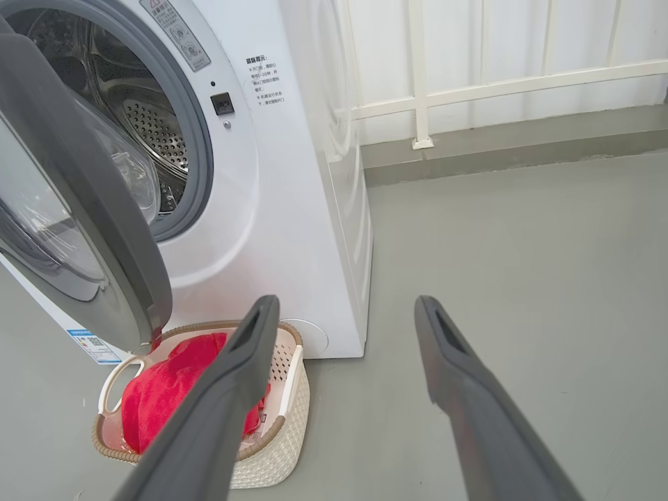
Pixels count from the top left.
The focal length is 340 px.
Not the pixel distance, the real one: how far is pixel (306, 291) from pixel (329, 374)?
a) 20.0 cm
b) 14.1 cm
a)
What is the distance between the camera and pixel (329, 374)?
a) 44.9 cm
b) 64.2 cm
b)
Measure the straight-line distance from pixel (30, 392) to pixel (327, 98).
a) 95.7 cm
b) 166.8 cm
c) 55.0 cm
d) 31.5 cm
a)
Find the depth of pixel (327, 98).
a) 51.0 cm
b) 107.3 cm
a)
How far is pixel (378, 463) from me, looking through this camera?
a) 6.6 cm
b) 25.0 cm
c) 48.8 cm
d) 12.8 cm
c)
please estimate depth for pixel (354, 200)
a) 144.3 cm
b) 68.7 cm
b)
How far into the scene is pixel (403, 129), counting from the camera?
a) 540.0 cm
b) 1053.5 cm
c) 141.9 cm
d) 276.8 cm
c)
